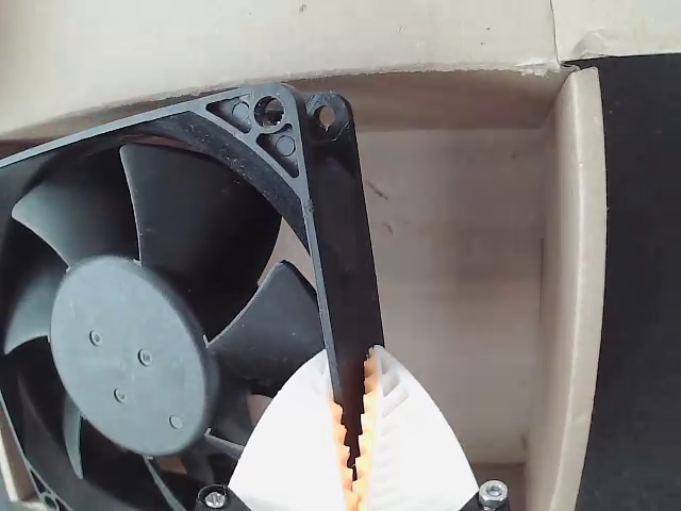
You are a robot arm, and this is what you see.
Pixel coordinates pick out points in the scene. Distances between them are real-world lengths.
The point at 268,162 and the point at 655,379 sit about sixteen centimetres from each other.
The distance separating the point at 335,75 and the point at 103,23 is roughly six centimetres.
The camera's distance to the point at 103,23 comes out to twelve centimetres.
